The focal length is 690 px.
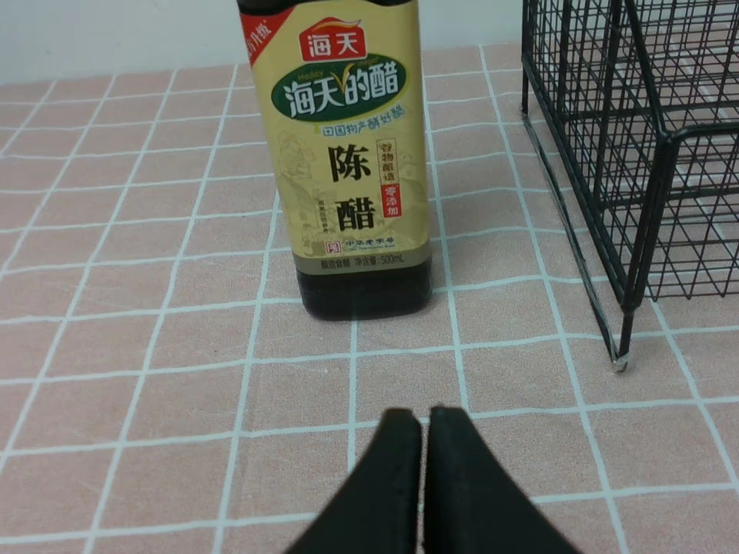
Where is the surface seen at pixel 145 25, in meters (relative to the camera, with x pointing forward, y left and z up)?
(0.562, 0.175, 0.197)

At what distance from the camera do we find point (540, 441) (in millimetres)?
267

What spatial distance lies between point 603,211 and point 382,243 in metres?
0.12

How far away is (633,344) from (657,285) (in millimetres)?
43

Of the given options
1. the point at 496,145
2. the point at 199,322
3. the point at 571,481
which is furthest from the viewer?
the point at 496,145

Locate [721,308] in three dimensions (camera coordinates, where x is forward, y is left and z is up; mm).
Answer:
(314, -163, -14)

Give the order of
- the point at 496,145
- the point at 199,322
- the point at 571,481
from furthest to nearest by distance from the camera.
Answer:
1. the point at 496,145
2. the point at 199,322
3. the point at 571,481

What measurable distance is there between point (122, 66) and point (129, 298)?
0.30m

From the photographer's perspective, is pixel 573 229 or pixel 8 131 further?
pixel 8 131

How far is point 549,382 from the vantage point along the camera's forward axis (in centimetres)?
28.8

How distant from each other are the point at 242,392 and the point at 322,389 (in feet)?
0.11

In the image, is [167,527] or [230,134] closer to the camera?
[167,527]

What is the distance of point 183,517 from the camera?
0.842ft

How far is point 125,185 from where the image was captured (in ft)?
1.46

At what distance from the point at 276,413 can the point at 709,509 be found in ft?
0.55

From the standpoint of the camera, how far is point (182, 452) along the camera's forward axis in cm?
27.9

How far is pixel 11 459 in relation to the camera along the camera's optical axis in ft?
0.93

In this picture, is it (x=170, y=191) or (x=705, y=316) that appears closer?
(x=705, y=316)

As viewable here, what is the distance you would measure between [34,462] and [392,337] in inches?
6.03

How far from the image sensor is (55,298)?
0.36 metres

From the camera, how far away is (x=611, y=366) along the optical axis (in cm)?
29.3

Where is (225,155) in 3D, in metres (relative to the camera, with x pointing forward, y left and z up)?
(0.467, 0.095, 0.081)

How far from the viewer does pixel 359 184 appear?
273mm
